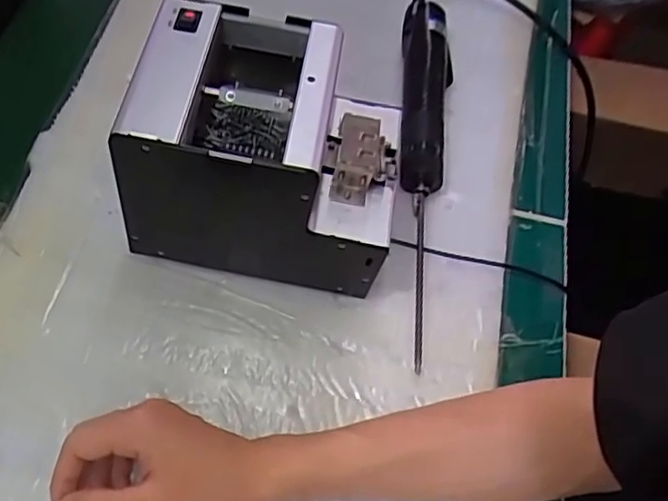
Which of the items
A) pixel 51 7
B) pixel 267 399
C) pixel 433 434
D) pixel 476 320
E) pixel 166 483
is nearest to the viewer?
pixel 166 483

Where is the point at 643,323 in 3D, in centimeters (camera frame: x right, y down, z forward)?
(17.6, 4.2, 39.8)

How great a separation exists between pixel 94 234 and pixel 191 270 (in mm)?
81

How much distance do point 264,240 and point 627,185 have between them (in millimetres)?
933

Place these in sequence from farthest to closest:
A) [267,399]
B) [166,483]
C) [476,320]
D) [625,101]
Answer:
[625,101]
[476,320]
[267,399]
[166,483]

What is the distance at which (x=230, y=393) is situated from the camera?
0.43 metres

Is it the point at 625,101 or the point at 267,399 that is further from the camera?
the point at 625,101

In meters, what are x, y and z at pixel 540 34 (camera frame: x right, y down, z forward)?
(0.200, -0.213, 0.654)

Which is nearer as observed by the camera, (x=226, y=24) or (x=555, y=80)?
(x=226, y=24)

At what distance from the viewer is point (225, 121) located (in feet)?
1.49

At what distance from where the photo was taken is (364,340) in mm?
466

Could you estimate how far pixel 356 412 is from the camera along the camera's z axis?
439mm

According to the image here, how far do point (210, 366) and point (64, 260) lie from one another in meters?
0.14

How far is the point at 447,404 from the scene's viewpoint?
1.348ft

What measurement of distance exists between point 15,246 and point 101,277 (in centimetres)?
7.1

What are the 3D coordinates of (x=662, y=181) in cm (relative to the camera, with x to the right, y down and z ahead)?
(54.4, -11.8, 115.5)

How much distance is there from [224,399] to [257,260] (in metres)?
0.10

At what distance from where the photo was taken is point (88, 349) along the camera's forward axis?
0.43 metres

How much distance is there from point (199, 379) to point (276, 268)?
94 mm

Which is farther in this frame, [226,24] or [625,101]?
[625,101]

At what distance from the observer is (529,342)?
493 millimetres

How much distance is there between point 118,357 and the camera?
43.5 cm

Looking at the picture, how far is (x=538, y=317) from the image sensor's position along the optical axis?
0.50 metres
